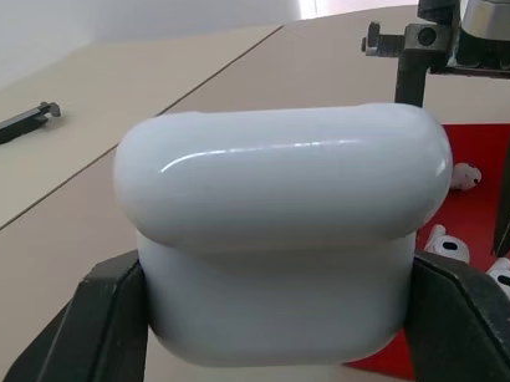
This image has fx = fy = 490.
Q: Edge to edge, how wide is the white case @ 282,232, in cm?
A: Around 5 cm
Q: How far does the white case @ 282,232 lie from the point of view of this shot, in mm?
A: Around 75 mm
